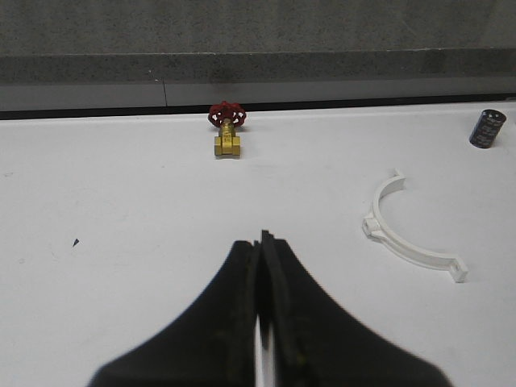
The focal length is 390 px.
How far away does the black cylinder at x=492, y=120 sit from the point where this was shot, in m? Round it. about 0.51 m
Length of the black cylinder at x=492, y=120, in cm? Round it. about 5 cm
